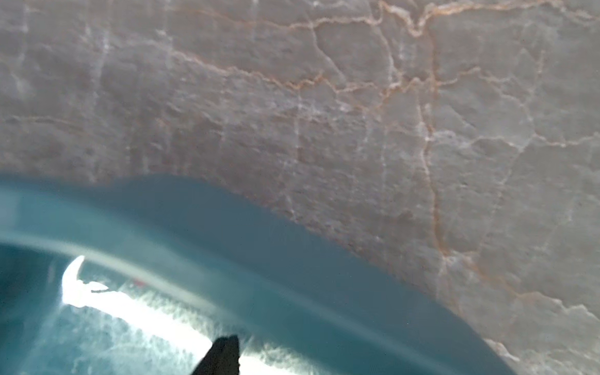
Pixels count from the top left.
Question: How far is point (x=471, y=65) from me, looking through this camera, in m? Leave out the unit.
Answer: 0.096

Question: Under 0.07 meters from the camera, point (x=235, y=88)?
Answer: No.

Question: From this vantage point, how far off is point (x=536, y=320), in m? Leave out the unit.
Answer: 0.111

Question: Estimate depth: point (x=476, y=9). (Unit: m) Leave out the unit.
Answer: 0.093

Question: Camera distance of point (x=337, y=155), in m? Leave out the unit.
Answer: 0.100

